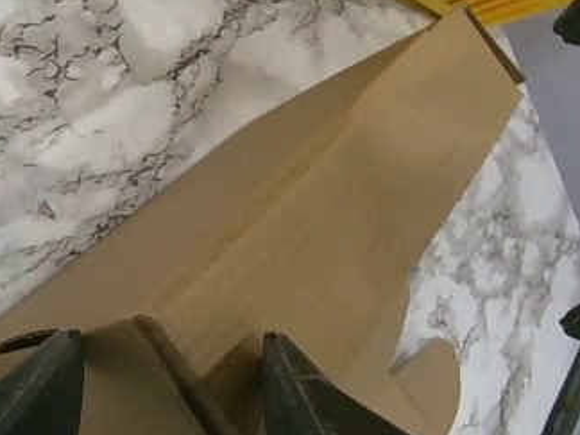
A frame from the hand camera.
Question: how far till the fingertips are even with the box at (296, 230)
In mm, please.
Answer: 33

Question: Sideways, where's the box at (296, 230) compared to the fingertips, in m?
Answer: right: 0.030

